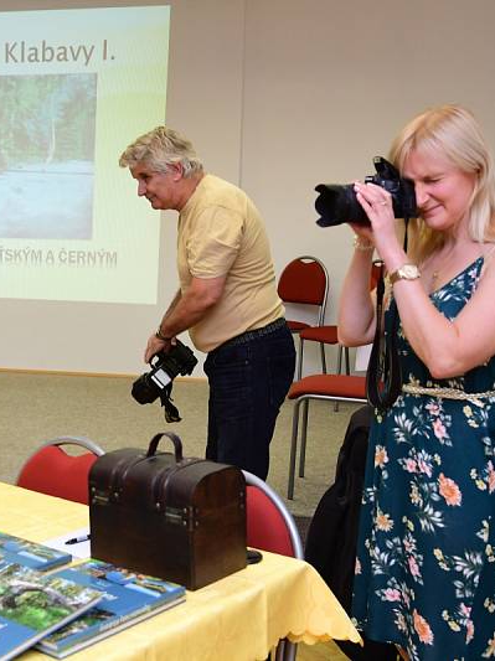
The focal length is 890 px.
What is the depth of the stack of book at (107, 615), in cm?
116.4
